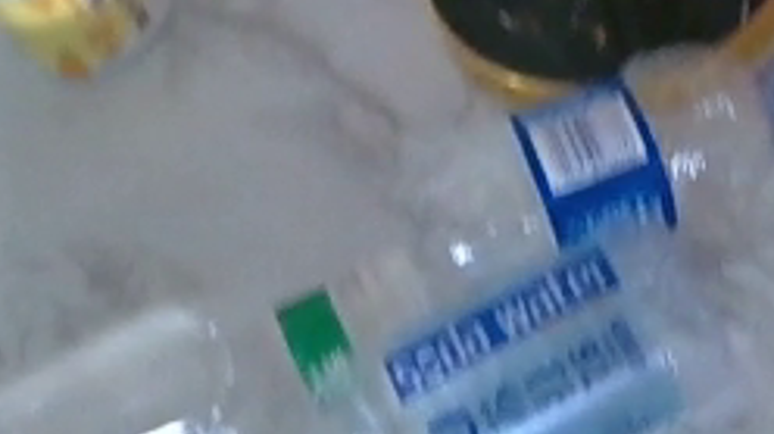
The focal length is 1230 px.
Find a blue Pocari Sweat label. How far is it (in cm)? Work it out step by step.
Position in the image: (588, 145)
Opposite edges: (570, 96), (618, 225)
Size in the image = sqrt((618 - 570)^2 + (225 - 96)^2) = 138 px
True size: about 4.6 cm
Depth = focal length * true size / size in the image = 1230 * 4.6 / 138 = 41.0 cm
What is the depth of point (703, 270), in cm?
42.9
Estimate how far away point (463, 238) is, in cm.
40.2
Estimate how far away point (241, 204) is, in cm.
48.7
